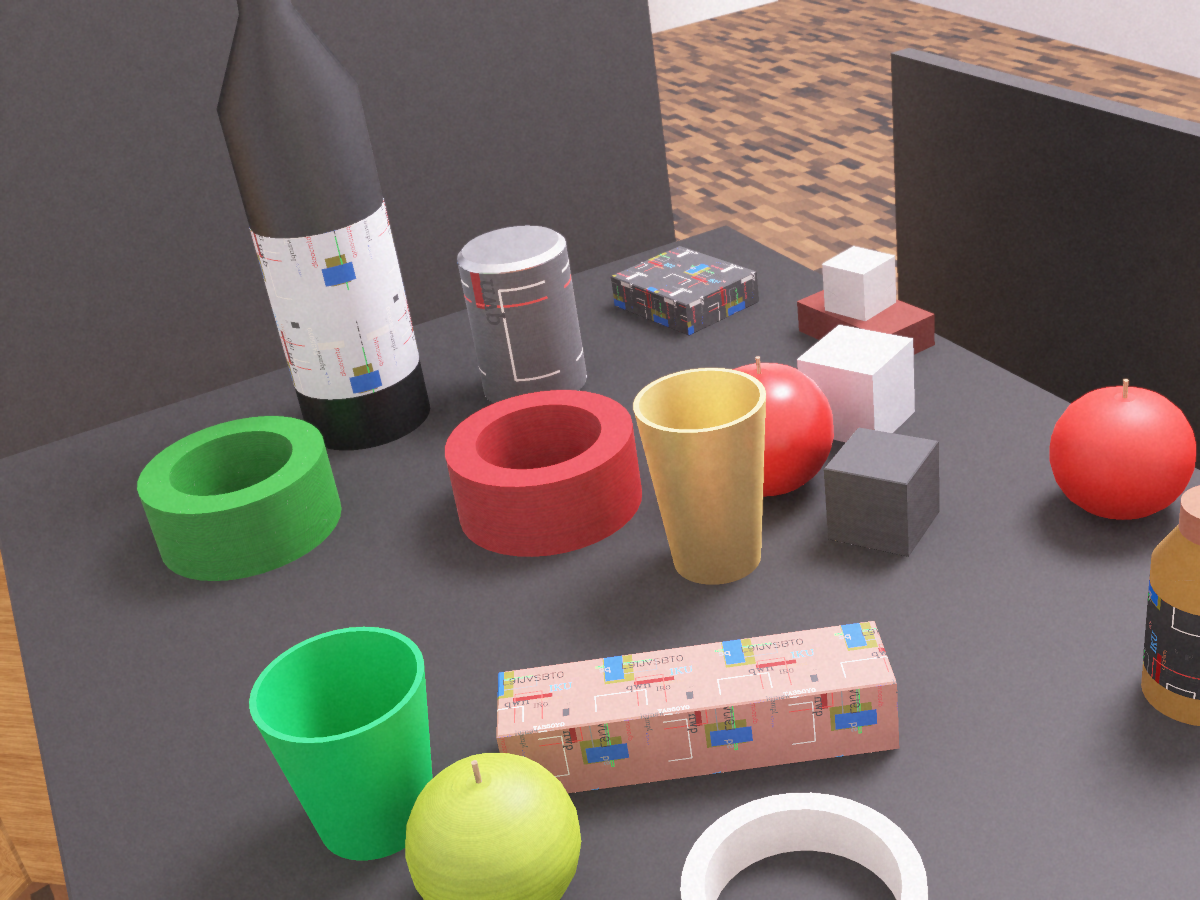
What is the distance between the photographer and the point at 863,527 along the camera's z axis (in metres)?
0.748

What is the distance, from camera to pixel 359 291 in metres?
0.881

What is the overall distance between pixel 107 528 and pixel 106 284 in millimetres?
292

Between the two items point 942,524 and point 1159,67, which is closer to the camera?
point 942,524

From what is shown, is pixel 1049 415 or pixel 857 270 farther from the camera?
pixel 857 270

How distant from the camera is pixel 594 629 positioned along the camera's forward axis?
725mm

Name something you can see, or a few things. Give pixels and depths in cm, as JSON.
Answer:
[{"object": "box", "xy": [685, 289], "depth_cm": 102.4}]

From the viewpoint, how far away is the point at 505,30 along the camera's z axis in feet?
3.817

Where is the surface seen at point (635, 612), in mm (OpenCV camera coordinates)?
(19, 87, 733)

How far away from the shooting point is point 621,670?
2.070ft

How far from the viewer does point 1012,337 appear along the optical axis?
119.2 centimetres

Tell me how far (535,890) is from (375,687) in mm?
138

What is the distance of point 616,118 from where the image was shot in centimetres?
124.3

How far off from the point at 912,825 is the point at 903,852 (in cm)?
4.5

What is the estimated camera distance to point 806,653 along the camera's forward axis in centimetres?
62.3

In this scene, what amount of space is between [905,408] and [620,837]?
0.378 meters

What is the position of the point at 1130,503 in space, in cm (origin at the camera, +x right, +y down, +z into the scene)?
(27.7, 2.8, 71.5)
